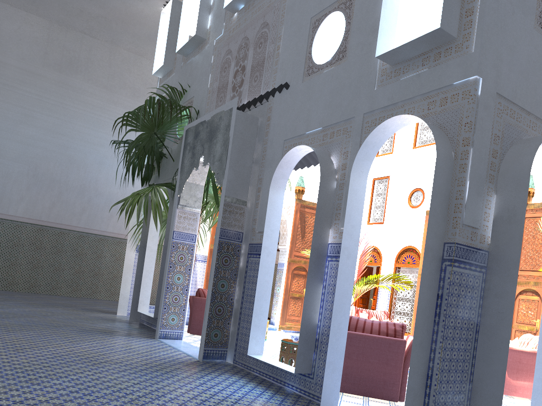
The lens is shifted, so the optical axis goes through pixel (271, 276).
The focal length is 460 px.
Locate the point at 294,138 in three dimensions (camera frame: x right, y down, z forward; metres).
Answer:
(0.19, -1.14, 3.82)

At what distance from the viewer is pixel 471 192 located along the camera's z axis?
247cm

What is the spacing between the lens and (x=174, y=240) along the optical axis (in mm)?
5119

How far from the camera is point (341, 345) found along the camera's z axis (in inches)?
118

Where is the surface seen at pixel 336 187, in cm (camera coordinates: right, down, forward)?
(46, -63, 330)

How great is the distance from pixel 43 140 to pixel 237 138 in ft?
20.6

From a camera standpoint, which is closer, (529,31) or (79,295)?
(529,31)

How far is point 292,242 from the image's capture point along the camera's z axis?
342 inches

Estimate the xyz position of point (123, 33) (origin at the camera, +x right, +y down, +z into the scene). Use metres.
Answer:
(-2.84, -4.67, 8.89)

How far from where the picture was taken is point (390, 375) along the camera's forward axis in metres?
3.86

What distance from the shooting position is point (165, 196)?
621 cm

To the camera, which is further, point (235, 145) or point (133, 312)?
point (133, 312)

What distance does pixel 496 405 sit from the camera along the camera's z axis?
245 centimetres

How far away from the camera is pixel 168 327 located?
16.8 feet

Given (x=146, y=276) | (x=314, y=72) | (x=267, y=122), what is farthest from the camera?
(x=146, y=276)

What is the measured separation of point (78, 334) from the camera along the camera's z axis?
15.4ft

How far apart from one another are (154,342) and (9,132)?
20.2 feet

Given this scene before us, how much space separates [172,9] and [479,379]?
652 cm

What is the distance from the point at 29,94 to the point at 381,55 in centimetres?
809

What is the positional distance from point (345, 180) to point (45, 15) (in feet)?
27.2

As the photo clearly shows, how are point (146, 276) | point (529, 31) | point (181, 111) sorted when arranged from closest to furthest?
point (529, 31) → point (181, 111) → point (146, 276)

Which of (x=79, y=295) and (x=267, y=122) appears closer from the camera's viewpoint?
(x=267, y=122)

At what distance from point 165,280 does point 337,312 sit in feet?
8.70
